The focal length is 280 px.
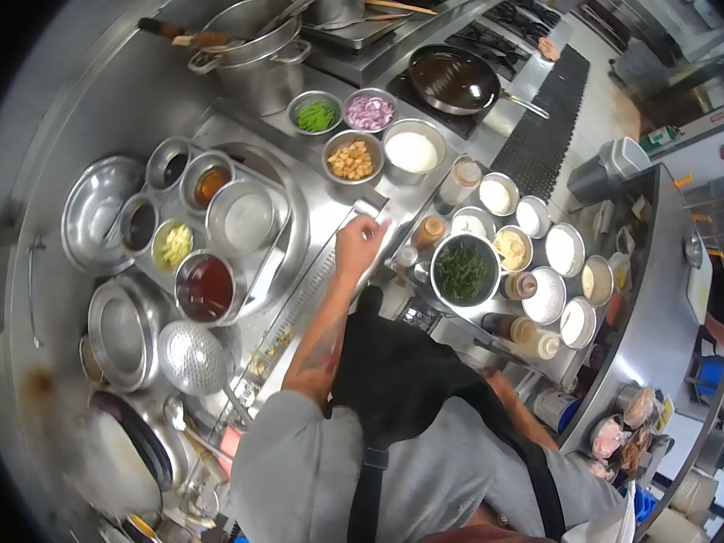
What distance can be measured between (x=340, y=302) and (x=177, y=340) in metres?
0.55

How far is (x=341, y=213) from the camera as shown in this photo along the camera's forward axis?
2.497 ft

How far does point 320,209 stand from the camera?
0.76 meters

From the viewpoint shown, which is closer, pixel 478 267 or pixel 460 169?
pixel 460 169

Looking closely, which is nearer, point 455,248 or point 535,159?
point 455,248

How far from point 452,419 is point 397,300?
3.762 feet

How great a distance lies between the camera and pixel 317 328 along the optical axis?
470mm

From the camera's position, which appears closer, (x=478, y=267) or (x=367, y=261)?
(x=367, y=261)

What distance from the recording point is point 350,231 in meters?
0.49

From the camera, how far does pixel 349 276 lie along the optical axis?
483 millimetres

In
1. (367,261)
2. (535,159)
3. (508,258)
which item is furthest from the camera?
(535,159)

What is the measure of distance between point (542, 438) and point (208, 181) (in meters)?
0.95

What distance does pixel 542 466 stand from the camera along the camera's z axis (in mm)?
190

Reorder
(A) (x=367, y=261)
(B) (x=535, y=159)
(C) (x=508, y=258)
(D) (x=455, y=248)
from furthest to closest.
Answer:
(B) (x=535, y=159) → (C) (x=508, y=258) → (D) (x=455, y=248) → (A) (x=367, y=261)

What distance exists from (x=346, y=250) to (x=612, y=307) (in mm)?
1109

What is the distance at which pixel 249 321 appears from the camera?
2.392 feet

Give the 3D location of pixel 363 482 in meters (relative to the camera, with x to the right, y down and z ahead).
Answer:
(-0.003, 0.169, 0.176)

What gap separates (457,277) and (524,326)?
0.632 ft

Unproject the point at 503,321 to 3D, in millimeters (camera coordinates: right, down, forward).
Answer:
(347, 124, 613)

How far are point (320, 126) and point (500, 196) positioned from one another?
53.8 centimetres

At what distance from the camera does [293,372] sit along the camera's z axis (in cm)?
44.4

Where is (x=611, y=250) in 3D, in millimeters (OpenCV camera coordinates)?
(1189, -120, 928)

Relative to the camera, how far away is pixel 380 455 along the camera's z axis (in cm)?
20.1
